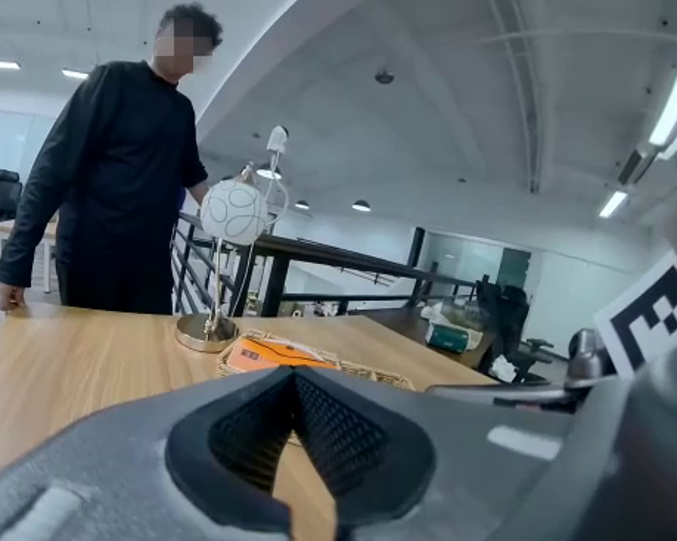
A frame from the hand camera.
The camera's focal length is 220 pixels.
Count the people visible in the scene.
There is one person.
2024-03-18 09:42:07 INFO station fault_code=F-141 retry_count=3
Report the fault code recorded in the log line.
The fault code is F-141.
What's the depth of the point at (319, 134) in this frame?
4.33 meters
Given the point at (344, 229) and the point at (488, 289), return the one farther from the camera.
the point at (344, 229)
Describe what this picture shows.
A person in dark clothes stands by a wooden table holding a lamp and a basket with an orange item in it, seen from behind a gripper in an office-like space.
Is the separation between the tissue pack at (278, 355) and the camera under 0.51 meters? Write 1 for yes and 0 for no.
1
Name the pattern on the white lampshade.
Dark looping oval outlines
